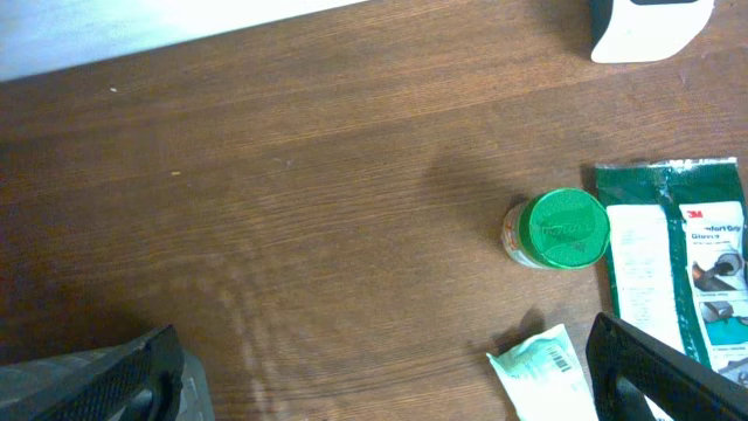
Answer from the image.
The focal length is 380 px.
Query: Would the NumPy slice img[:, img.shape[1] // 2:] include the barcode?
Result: yes
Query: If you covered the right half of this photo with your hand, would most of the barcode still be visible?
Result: no
